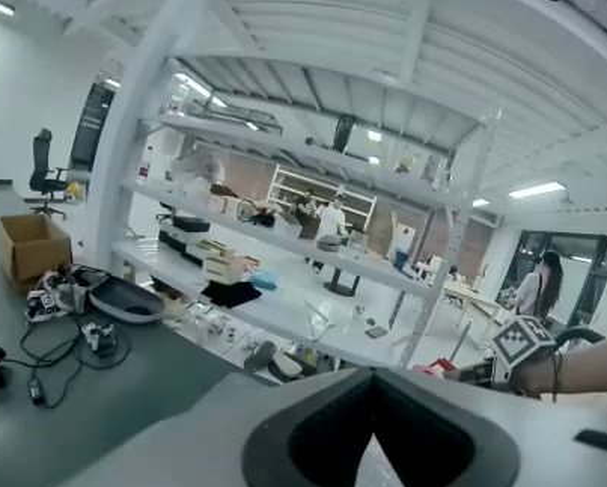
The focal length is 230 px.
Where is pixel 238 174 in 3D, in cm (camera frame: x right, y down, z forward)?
(-185.8, -192.9, 647.7)

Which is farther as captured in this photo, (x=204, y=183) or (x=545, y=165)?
(x=545, y=165)

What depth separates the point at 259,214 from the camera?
3.812 feet

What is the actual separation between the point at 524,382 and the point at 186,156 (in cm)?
185.1

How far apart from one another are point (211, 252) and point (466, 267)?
4872 mm

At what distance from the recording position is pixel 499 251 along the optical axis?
12.157 feet

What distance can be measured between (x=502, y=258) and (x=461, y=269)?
934 mm

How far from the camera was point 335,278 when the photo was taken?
3.52 m

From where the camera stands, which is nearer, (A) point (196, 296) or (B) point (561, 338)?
(B) point (561, 338)

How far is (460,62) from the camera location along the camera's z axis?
139.8 centimetres

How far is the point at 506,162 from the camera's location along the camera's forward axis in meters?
2.35

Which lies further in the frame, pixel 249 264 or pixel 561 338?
pixel 249 264

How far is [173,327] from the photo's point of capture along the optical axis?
1.40 m

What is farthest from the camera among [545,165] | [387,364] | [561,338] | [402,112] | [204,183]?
[545,165]

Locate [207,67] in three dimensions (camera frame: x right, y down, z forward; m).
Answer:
(-0.699, -1.148, 1.332)

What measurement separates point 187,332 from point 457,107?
6.398 ft

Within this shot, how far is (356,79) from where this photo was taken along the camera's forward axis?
950 mm

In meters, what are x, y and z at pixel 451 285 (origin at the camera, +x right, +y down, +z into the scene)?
(2.083, 0.612, 2.762)

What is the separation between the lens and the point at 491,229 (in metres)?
3.85

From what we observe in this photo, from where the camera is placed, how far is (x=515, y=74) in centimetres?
111.8

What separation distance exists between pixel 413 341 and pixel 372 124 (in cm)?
137.8

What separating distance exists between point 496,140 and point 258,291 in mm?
3193

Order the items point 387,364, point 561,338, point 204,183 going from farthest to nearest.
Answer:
1. point 204,183
2. point 387,364
3. point 561,338
